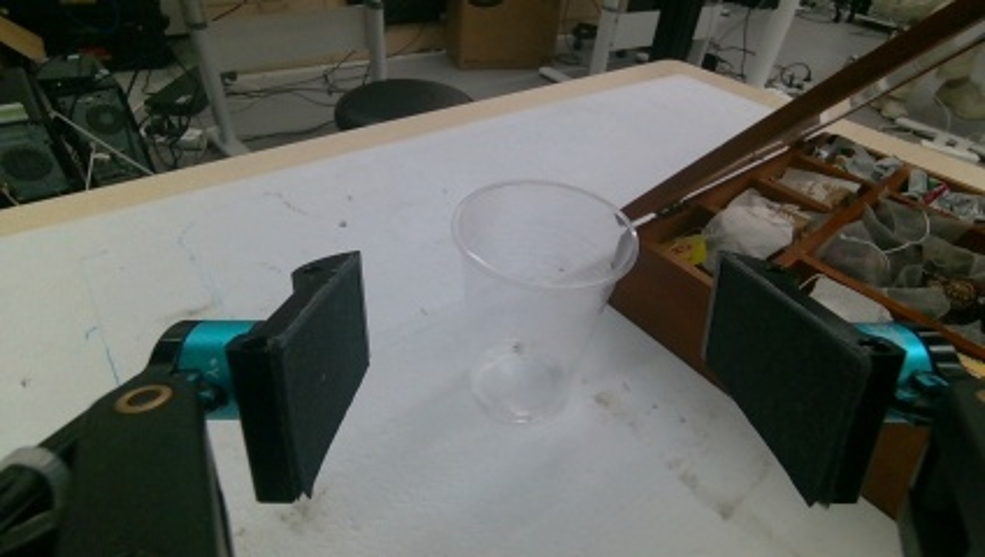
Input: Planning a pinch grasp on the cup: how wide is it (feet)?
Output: I'd estimate 0.2 feet.
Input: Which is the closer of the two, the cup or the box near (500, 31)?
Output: The cup is closer to the camera.
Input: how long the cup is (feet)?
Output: I make the cup about 0.3 feet.
